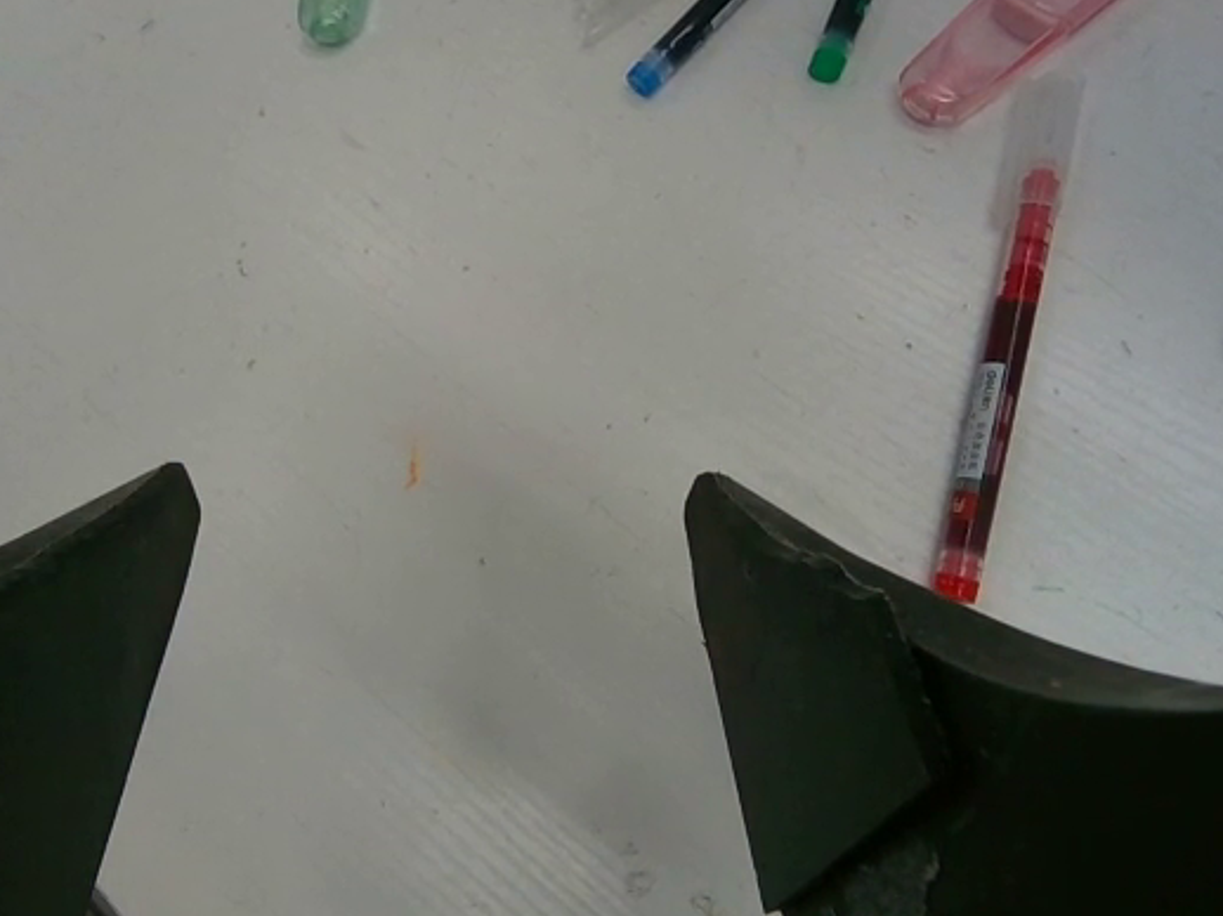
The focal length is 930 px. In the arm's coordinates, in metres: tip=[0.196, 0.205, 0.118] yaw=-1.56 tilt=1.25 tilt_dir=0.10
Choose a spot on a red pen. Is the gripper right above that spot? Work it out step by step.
Red pen: at (1040, 142)
Spot straight below the gripper: (550, 584)
Error right in the image ≈ 0.135 m
Error up in the image ≈ 0.112 m
Image right, in the arm's axes = (cos(yaw), sin(yaw)) = (cos(-1.56), sin(-1.56)) = (0.011, -1.000)
Image up, in the arm's axes = (-sin(yaw), cos(yaw)) = (1.000, 0.011)
Move = error right × image right + error up × image up = 0.135 × (0.011, -1.000) + 0.112 × (1.000, 0.011) = (0.113, -0.134) m
Target = tip + move = (0.196, 0.205) + (0.113, -0.134) = (0.309, 0.071) m
Length of the move = √(0.113² + (-0.134)²) = 0.175 m
Lined up (within 0.02 m)? 0.175 ≥ 0.02, so no
